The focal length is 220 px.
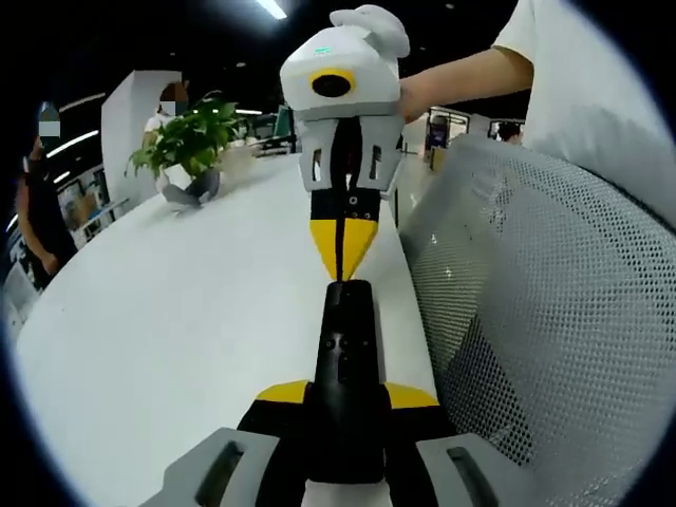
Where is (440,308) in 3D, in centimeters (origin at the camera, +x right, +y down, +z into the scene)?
(8.3, 3.3, 18.9)

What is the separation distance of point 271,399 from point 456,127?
643.7 cm

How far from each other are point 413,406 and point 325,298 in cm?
11.8

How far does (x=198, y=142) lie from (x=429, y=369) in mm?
671

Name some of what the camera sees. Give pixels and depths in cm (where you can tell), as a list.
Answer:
- white table [158, 338]
- remote [344, 370]: 11.9 cm

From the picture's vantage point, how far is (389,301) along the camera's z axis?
0.627 feet

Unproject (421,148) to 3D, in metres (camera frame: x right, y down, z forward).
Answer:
(1.715, -2.936, 4.504)

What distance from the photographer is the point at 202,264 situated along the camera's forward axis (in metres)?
0.245

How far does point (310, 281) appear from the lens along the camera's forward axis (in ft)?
0.714

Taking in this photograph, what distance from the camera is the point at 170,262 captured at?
0.824 feet

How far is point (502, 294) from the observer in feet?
0.451

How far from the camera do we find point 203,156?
1.458ft

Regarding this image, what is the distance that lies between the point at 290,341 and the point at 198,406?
89mm

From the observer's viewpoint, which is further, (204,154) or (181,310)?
(204,154)

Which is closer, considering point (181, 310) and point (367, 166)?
point (367, 166)

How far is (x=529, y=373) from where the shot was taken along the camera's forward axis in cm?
9.6

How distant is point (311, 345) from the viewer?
0.503 feet

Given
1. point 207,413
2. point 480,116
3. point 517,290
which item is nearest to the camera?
point 207,413
